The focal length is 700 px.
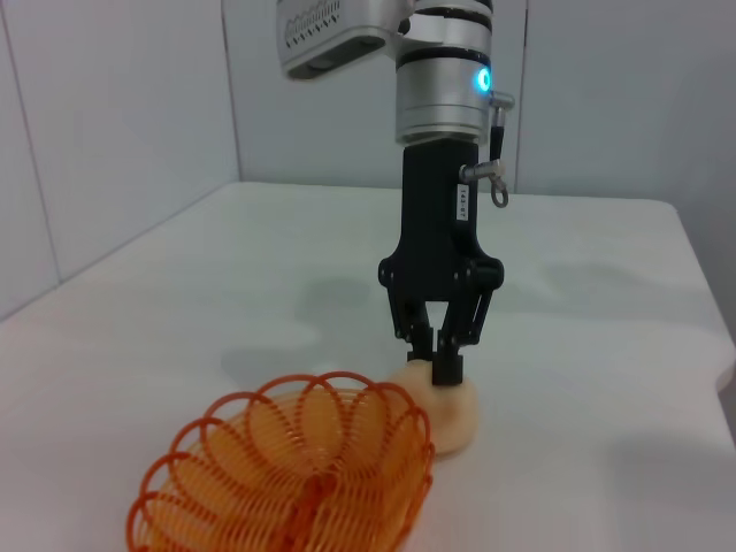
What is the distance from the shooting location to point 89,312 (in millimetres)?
612

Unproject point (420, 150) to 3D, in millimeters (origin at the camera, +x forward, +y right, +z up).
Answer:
(399, 34, 74)

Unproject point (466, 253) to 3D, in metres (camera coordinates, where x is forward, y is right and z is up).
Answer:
(0.398, 0.060, 0.015)

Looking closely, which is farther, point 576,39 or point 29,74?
point 576,39

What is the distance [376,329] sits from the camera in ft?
1.875

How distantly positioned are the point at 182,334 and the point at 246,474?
0.208 meters

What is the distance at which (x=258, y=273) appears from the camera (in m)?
0.684

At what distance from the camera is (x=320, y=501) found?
0.376 meters

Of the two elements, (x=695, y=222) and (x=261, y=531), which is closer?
(x=261, y=531)

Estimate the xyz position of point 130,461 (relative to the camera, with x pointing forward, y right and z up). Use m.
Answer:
(0.424, -0.138, -0.110)

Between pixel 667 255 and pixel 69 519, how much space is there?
586 millimetres

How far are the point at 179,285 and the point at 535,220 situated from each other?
1.345ft

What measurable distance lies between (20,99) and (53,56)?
0.191 ft

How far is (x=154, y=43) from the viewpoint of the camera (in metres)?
0.763

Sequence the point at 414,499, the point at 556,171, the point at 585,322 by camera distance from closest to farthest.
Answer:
1. the point at 414,499
2. the point at 585,322
3. the point at 556,171

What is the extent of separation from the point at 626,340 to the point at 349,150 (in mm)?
490

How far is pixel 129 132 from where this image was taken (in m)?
0.735

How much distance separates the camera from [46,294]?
0.644 metres

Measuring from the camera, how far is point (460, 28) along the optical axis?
1.260 ft

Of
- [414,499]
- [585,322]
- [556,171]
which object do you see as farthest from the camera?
[556,171]

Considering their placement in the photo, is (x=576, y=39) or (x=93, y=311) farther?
(x=576, y=39)

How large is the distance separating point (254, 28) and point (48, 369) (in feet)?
1.766

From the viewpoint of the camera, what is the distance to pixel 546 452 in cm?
42.4
